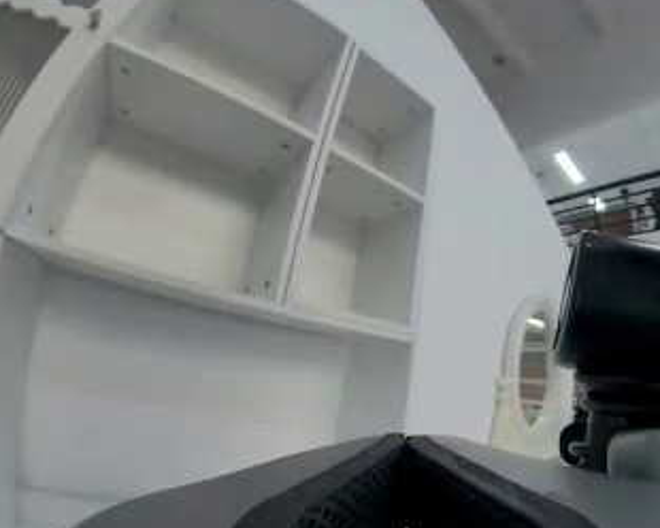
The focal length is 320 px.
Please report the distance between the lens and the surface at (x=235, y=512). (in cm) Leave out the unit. 6.4
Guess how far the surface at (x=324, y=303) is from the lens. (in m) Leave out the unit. 0.827
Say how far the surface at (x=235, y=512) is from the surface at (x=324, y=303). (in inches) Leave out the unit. 30.1
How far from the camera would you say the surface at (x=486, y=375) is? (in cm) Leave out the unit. 115.4
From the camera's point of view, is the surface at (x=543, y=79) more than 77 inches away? yes
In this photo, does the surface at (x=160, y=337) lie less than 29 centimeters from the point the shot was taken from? no
